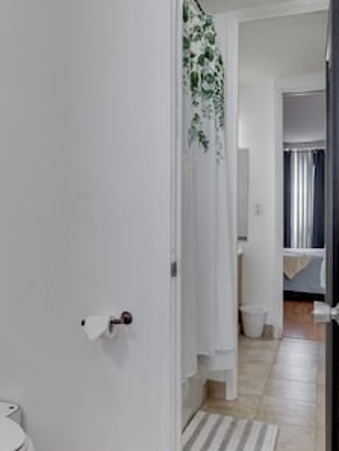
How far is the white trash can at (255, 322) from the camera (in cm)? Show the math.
Edges: (253, 305), (253, 338)
True size: about 26.7 cm
Size in pixels = 338 - 305 = 33 px
Focal length: about 470 px
Distance from the camera = focal length * true size / size in pixels = 470 * 26.7 / 33 = 380.3 cm
